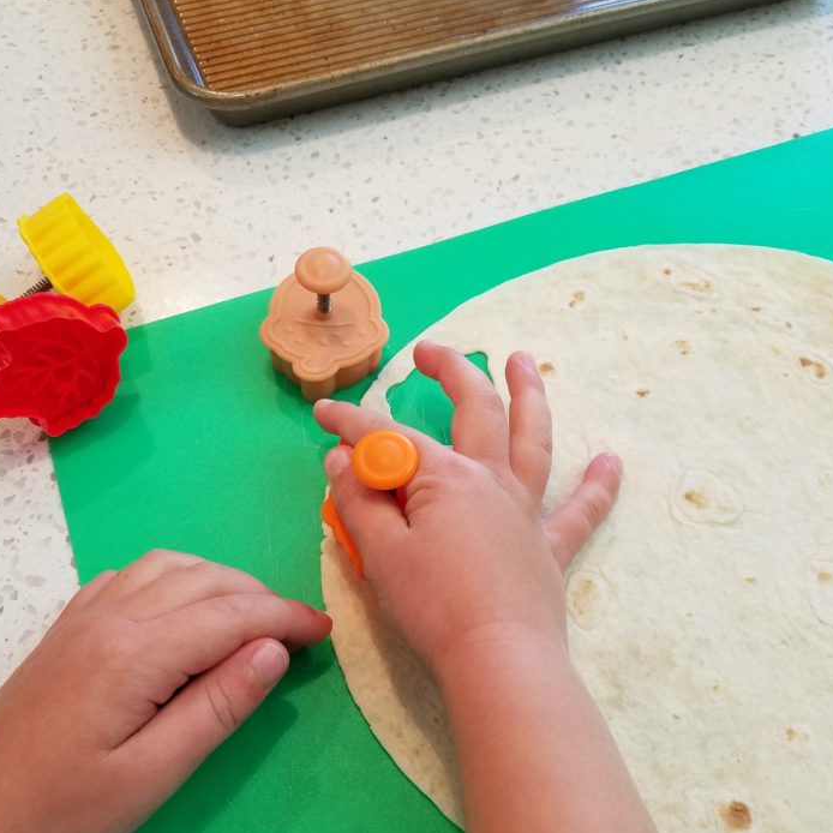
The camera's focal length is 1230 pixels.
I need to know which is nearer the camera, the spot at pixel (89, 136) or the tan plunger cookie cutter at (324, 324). The tan plunger cookie cutter at (324, 324) is closer.
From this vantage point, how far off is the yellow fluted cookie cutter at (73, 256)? Roughly 49.1cm.
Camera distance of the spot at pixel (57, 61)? Its depth is about 61.1cm.
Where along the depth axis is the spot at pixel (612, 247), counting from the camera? About 53.6cm.
